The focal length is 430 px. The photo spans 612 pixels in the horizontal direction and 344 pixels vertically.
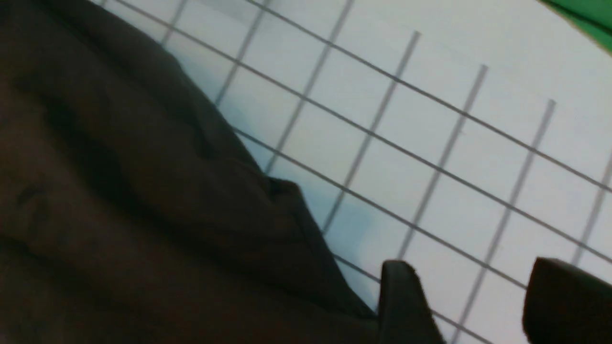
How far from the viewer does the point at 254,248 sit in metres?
0.26

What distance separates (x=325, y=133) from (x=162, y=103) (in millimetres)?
101

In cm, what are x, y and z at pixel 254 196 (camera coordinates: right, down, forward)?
(-3.6, 1.0, 25.8)

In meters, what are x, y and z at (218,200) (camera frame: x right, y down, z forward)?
(-0.057, 0.012, 0.258)

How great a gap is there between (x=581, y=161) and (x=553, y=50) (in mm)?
72

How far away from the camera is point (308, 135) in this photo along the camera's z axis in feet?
0.89

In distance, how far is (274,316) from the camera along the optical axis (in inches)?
10.01

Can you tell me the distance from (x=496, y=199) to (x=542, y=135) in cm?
5.1

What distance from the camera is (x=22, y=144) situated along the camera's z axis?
25.4 centimetres

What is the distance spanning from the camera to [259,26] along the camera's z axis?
10.97 inches

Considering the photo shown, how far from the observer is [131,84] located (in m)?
0.27

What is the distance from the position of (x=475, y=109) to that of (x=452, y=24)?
5.8 centimetres

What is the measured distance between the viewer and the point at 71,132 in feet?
0.86

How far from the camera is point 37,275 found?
25.6cm

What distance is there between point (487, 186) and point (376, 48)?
0.11m

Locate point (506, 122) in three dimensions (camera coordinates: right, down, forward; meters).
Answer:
(0.119, -0.036, 0.272)

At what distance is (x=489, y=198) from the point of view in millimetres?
267

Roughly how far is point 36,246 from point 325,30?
0.22m
